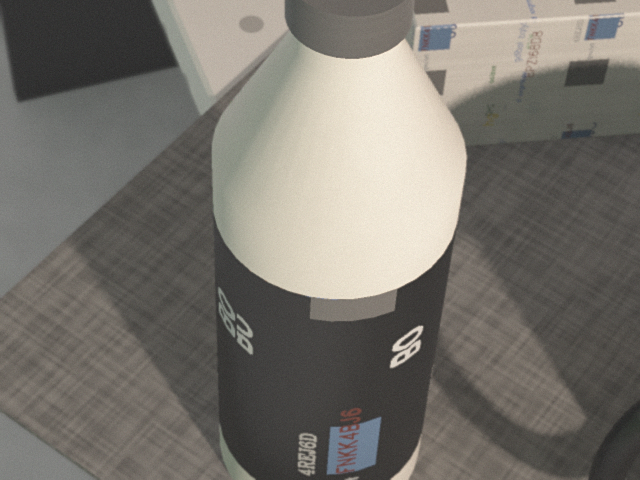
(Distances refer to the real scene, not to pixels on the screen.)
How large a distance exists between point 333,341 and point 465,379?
0.12 metres

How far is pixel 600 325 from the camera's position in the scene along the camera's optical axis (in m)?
0.54

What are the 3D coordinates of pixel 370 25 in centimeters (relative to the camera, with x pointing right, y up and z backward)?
(1.1, 4.8, -34.0)

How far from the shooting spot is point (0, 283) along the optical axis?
129.0cm

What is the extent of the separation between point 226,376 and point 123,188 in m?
0.14

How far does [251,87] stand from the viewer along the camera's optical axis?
1.243 ft

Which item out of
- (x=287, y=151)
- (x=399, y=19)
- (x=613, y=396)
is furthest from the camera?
(x=613, y=396)

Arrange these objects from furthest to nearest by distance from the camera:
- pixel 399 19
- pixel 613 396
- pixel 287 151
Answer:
pixel 613 396
pixel 287 151
pixel 399 19

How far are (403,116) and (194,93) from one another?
27.6 cm

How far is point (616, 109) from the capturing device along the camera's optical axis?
579mm

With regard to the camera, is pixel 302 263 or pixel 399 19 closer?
pixel 399 19

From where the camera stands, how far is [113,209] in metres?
0.56

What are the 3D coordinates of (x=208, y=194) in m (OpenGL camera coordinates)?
(-0.041, 0.017, -0.565)

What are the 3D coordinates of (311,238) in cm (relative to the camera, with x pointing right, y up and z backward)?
(-0.2, 0.0, -37.3)

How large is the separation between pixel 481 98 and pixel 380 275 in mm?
195

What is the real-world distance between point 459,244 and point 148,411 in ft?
0.43

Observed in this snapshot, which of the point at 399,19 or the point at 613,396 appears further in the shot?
the point at 613,396

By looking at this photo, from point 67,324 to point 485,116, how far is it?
0.17 m

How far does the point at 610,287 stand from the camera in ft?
1.79

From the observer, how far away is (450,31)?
1.756 ft

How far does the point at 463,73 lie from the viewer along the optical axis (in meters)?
0.55

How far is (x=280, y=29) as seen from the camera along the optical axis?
62.6cm

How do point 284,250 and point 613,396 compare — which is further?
point 613,396
